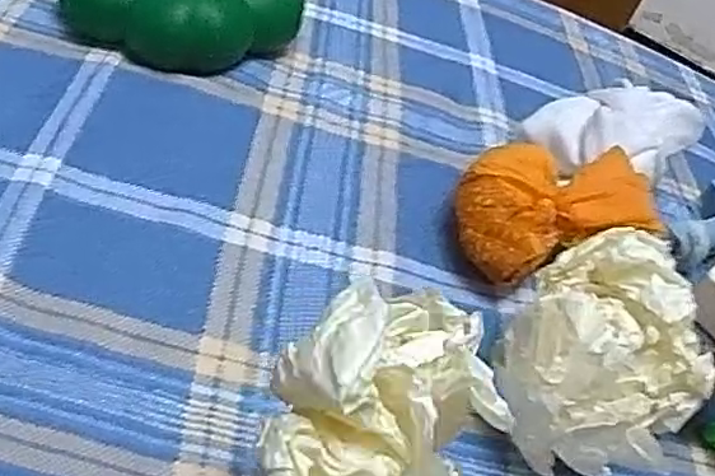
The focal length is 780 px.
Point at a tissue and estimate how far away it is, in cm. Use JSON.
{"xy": [604, 363], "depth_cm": 18.7}
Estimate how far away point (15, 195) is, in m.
0.21
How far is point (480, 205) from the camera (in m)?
0.24
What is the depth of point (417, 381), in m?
0.13
